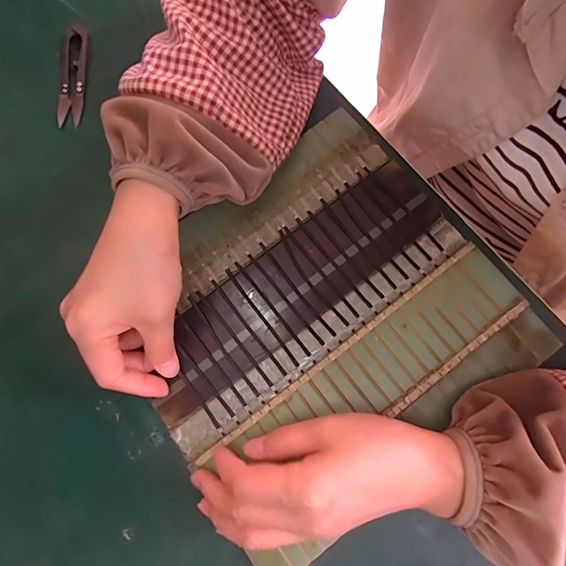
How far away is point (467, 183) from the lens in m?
0.350

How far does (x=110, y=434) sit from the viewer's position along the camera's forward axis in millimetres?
282

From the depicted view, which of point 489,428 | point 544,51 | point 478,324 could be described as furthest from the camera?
point 478,324

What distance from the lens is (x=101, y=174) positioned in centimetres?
35.0

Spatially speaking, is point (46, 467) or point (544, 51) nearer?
point (544, 51)

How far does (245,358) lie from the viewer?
28.1 centimetres

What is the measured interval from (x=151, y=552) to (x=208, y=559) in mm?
41

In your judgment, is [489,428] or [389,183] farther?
[389,183]

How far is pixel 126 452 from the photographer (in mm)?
278

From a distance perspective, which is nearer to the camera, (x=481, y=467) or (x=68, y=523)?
(x=481, y=467)

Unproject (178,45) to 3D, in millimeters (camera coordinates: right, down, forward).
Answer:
(-66, -152, 242)

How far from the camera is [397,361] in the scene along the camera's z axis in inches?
10.49

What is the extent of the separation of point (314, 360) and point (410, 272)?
0.102 meters

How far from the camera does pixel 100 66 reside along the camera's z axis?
35.5 cm

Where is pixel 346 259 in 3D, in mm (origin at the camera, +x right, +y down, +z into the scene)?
(52, -19, 290)

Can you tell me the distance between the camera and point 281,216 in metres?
0.303

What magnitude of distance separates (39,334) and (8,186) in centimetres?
14.1

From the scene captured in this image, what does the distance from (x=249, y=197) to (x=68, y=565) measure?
291 mm

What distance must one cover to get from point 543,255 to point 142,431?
321 millimetres

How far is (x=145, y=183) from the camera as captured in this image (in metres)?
0.234

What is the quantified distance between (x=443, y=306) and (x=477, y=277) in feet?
0.118

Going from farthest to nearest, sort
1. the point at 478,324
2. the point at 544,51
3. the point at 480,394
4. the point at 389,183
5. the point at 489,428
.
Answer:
the point at 389,183 > the point at 478,324 > the point at 480,394 > the point at 489,428 > the point at 544,51

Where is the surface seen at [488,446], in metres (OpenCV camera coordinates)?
(0.120, 0.095, 0.204)
